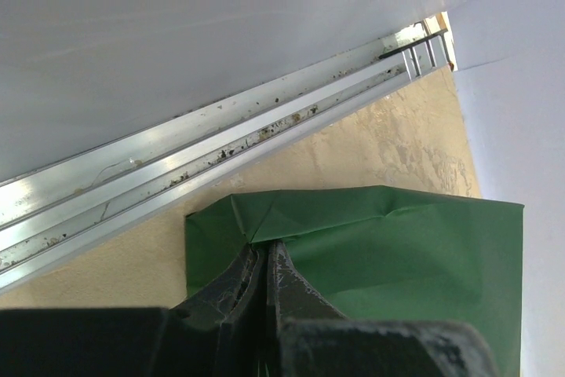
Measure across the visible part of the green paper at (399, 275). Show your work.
Actual size ≈ 22.0 cm
Endpoints: (186, 247), (520, 291)
Apparent size = √((520 − 186)² + (291 − 247)²) = 337 px
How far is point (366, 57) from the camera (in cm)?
33.5
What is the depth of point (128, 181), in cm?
20.1
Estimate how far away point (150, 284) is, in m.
0.187
